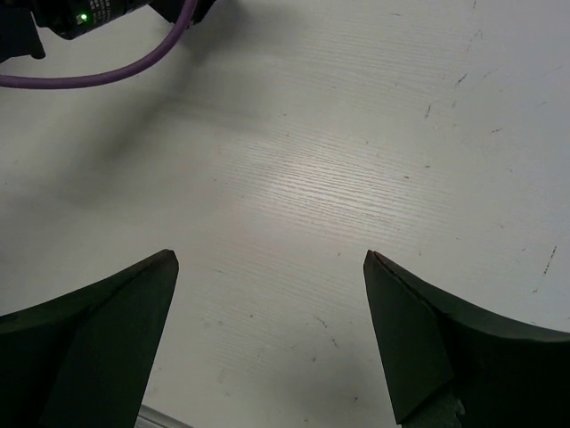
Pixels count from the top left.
The distance from the camera to the point at (384, 362) is twelve centimetres.
From the viewpoint of this photo, the point at (447, 59) is thirty-four centimetres away.
The distance separating the point at (423, 213) and the point at (457, 32) is roughly eighteen centimetres.
The estimated depth of the point at (302, 362) from the camera is thirty-three centimetres.
The depth of the point at (457, 32) is thirty-four centimetres.
